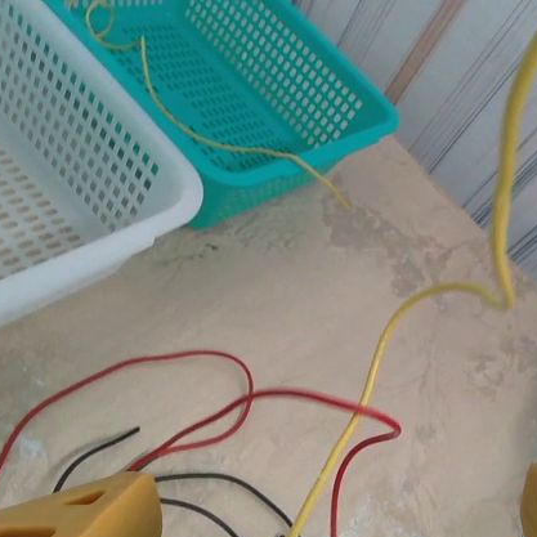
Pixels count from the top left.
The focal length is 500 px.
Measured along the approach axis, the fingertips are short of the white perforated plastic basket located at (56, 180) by 0.33 m.
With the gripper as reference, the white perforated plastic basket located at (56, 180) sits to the left.
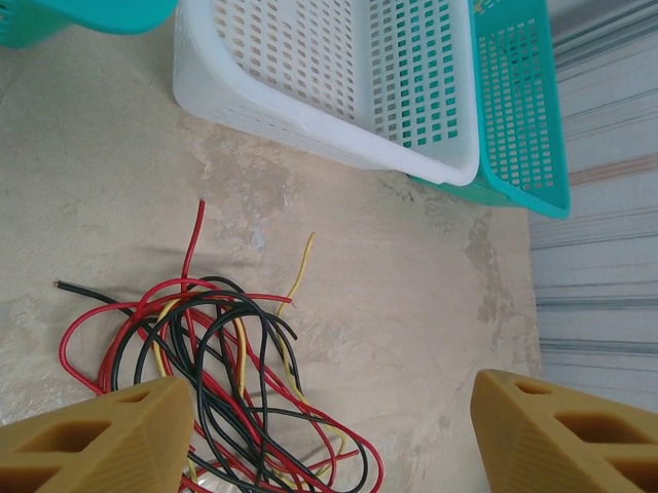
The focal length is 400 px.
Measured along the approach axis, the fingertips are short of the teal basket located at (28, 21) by 0.13 m.
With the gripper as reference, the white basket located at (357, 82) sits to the right.
